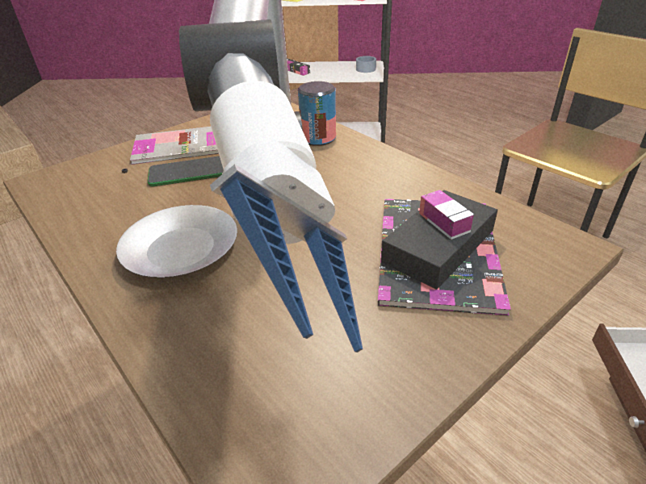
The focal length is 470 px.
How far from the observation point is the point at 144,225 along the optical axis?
2.402ft

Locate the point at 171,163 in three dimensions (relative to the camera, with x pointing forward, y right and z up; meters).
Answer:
(0.910, -0.292, 0.152)

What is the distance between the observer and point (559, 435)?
1441mm

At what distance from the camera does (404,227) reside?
0.65m

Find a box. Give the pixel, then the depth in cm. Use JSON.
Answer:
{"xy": [446, 214], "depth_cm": 61.8}

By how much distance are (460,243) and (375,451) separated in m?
0.29

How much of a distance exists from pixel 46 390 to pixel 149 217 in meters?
1.25

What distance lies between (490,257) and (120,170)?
693mm

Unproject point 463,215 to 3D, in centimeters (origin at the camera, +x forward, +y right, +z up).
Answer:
(61.4, 18.3, 3.4)

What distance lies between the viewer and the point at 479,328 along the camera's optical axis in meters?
0.57

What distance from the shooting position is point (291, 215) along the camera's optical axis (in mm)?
326

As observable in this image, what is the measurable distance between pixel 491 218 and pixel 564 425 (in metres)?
1.12

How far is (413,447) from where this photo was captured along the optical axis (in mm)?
454

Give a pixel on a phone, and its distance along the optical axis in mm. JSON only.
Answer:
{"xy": [185, 171], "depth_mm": 883}

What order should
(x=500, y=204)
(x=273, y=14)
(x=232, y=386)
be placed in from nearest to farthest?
1. (x=232, y=386)
2. (x=273, y=14)
3. (x=500, y=204)

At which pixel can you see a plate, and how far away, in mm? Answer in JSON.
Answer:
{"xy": [176, 240], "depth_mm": 720}

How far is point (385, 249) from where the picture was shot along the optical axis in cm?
63.2

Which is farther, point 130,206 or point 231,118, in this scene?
point 130,206

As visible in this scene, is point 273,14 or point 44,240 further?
point 44,240

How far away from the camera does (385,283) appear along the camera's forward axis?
0.62 metres
